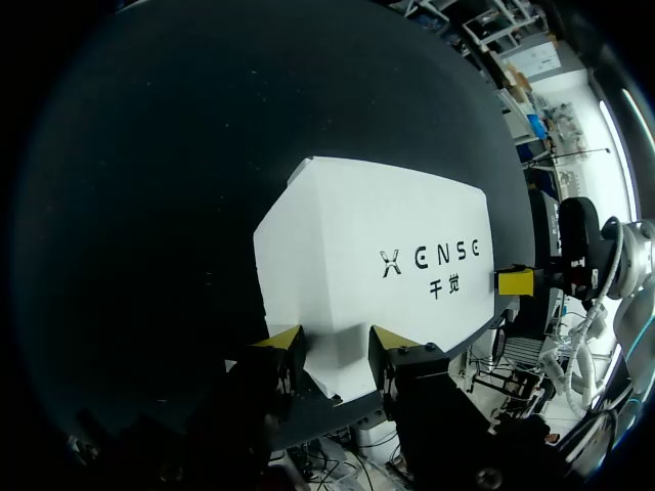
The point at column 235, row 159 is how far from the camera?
4.9 inches
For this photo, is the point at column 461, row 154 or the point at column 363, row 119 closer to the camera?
the point at column 363, row 119
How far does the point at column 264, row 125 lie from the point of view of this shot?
5.2 inches
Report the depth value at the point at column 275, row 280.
4.8 inches
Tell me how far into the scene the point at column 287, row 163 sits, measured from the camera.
5.5 inches
